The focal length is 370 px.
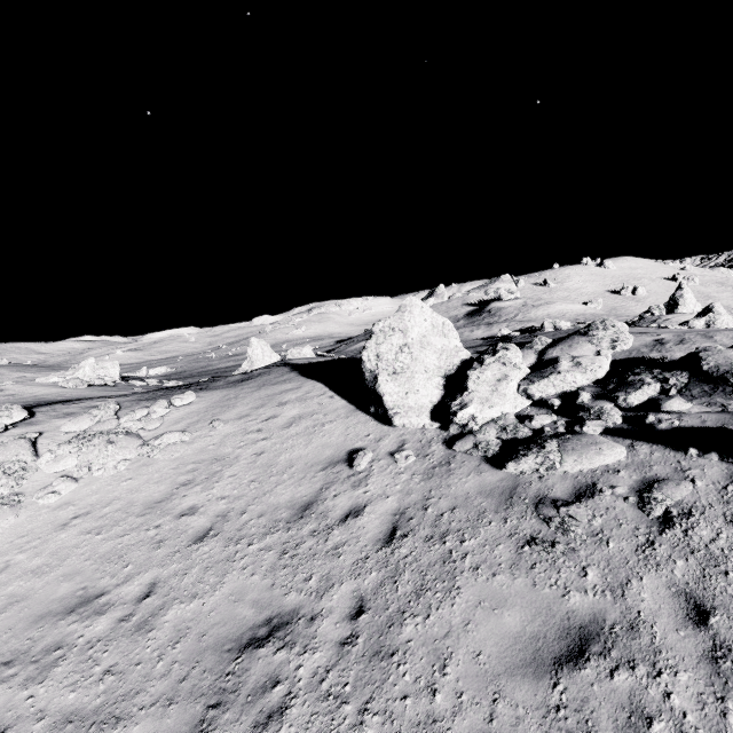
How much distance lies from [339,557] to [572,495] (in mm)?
4090

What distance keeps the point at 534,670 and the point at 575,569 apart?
1430 millimetres

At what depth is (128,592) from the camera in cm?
680

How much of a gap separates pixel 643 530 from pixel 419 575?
10.6ft

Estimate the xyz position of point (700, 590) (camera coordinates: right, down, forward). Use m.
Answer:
(3.92, 2.63, 4.30)

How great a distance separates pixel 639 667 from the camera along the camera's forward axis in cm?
386

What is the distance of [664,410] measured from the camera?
7.11 metres

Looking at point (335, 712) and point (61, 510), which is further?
point (61, 510)

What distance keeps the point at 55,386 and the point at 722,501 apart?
34.4 metres

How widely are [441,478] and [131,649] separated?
19.6ft

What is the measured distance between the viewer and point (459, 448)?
824 cm

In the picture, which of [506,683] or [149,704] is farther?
[149,704]

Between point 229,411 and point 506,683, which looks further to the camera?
point 229,411

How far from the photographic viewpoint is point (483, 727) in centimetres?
381

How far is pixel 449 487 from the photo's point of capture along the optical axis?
725cm

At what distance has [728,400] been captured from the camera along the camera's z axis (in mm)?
6602

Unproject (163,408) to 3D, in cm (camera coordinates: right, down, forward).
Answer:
(-783, 161, 1411)

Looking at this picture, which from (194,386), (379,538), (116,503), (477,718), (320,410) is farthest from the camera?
(194,386)

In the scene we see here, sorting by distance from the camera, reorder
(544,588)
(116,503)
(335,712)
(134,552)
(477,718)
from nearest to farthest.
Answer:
(477,718), (335,712), (544,588), (134,552), (116,503)

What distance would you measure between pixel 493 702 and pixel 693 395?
6538 millimetres

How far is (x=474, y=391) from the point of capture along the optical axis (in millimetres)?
9242

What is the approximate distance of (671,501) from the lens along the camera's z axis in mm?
5406

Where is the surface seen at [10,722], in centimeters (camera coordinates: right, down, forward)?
(-494, 494, 509)
